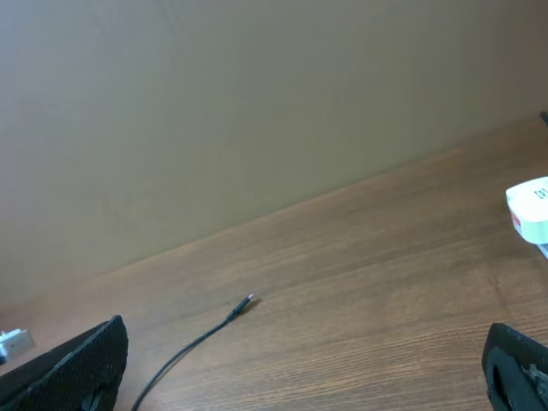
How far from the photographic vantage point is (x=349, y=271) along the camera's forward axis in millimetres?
414

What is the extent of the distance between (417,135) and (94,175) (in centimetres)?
56.2

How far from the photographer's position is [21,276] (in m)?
0.839

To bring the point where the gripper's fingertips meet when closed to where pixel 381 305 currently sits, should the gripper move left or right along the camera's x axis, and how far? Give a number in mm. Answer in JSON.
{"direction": "right", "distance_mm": 95}

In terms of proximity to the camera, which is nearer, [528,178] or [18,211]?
[528,178]

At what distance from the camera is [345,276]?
410 millimetres

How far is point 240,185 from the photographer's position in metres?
0.652

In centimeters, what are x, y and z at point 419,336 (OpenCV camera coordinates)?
(12.1, 10.8, 29.6)

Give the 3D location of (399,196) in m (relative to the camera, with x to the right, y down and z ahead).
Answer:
(0.174, -0.012, 0.502)

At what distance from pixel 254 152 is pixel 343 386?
411 mm

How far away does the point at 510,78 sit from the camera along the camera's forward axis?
1.647ft

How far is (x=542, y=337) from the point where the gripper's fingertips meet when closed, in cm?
24.3

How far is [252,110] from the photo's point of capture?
1.926 feet

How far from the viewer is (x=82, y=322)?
63.6 centimetres

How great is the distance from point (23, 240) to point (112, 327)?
839 millimetres

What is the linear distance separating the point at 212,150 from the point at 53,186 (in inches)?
12.70

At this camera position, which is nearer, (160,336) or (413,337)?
(413,337)

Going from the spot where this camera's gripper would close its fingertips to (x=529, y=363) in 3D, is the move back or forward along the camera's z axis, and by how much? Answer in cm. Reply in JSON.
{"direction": "back", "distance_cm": 2.3}

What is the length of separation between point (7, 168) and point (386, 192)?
0.676m

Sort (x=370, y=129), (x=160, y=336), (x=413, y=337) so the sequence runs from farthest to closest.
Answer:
(x=370, y=129), (x=160, y=336), (x=413, y=337)

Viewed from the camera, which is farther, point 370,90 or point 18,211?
point 18,211

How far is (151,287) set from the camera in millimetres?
631

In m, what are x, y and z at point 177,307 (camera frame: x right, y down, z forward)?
(-0.133, 0.142, 0.528)

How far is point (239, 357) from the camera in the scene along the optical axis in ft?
1.243

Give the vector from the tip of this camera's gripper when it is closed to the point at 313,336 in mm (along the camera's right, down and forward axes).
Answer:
(31, 92, 261)

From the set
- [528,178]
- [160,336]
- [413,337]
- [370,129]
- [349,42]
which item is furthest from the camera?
[370,129]

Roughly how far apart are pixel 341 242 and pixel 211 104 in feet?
0.995
